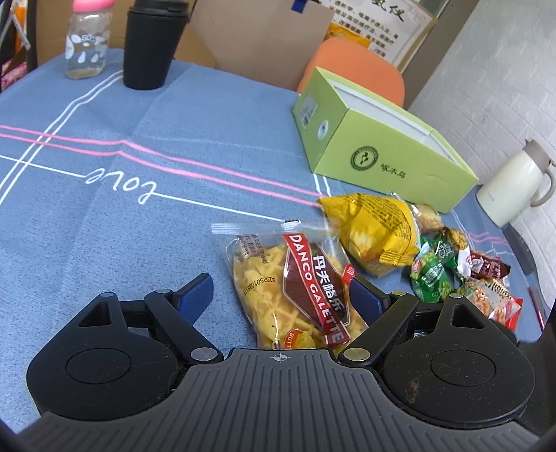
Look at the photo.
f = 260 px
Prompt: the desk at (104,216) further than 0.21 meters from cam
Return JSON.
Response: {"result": false}

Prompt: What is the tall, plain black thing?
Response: It looks like a black cup or tumbler.

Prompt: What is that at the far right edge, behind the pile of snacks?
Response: It's a white jug or kettle with a handle.

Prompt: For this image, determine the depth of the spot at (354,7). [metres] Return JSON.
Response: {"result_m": 0.755}

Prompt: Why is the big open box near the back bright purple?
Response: The box isn't purple; it's green on the outside.

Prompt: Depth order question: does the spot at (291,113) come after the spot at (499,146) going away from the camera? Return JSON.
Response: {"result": false}

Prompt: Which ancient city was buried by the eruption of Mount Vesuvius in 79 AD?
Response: Pompeii was buried by that eruption, along with nearby towns such as Herculaneum.

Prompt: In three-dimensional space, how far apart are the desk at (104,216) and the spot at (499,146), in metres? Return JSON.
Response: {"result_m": 1.013}

